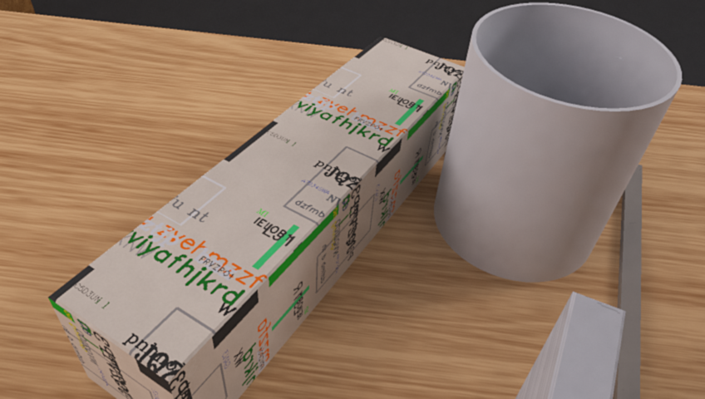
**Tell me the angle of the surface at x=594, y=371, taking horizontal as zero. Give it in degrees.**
0°

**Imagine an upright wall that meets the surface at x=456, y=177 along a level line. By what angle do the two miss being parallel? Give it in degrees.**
0°

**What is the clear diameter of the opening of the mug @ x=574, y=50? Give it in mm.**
74 mm

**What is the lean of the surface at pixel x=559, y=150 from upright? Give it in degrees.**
0°

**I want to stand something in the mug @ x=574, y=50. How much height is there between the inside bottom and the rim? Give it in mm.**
89 mm

